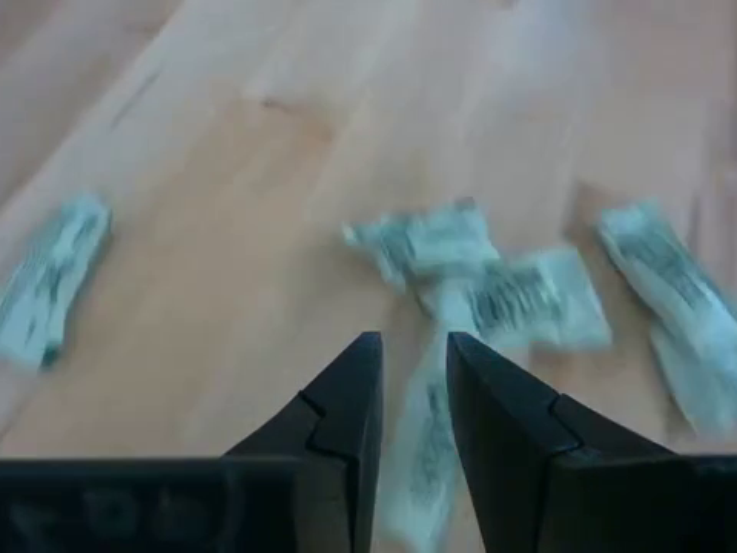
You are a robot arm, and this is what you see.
Input: From the camera, how far is pixel 17,62 in centimetres? Just the number.
Output: 19.5
Input: What distance separates pixel 91,386 from the camera in centimetres? Just the number.
Output: 14.4
Input: Which one is farther, camera-wise: pixel 479,495 or pixel 705,440?
Output: pixel 705,440
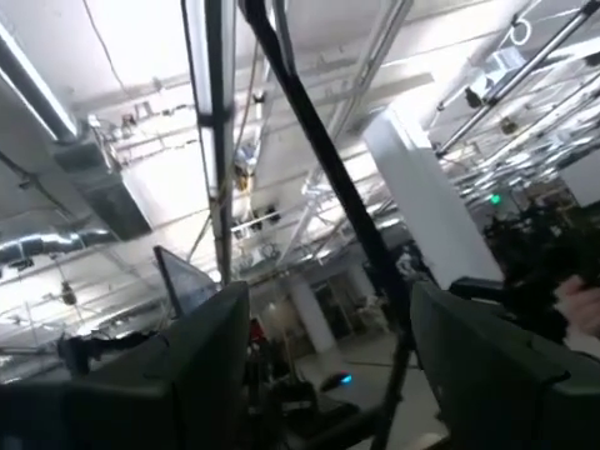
Input: From the camera, how far is pixel 163,166 in centimetres? Just the number.
Output: 292.1
Input: What distance separates pixel 275,269 from the camera in centimetres? Just the number.
Output: 448.0
Input: Which one is farther, camera-wise: pixel 270,154 or pixel 479,129?
Output: pixel 479,129
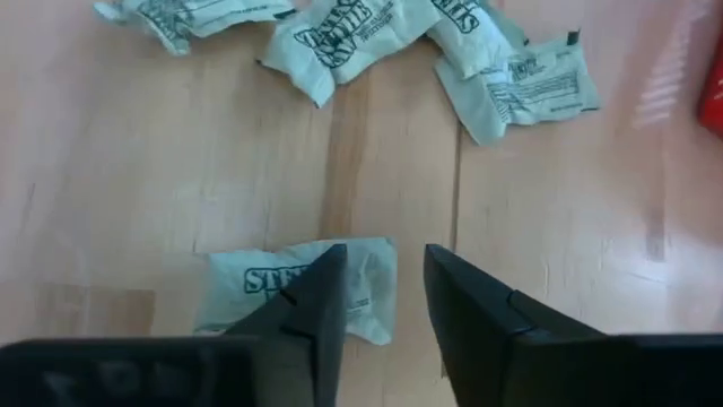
Input: From the camera, how far is pixel 489,72 in centimetres? Just the number.
Output: 12.1
Input: What distance separates pixel 659,192 from the camera in centimetres? Just the number.
Output: 14.0
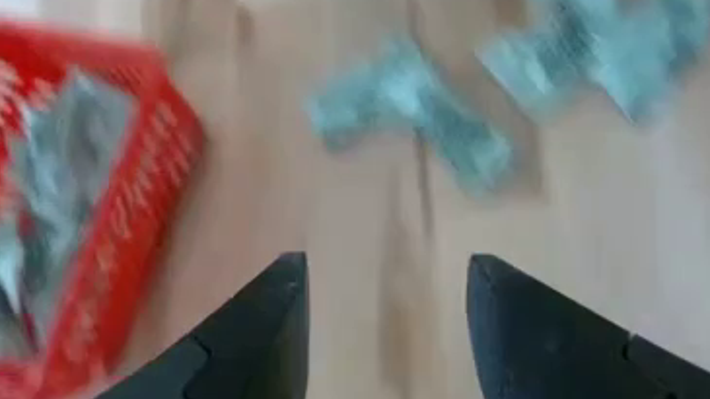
Input: From the camera, how far is pixel 605,273 in centimetres? Just the number.
Output: 21.8
Input: What distance separates pixel 142,327 from the camera in centimetres? Just the number.
Output: 27.4
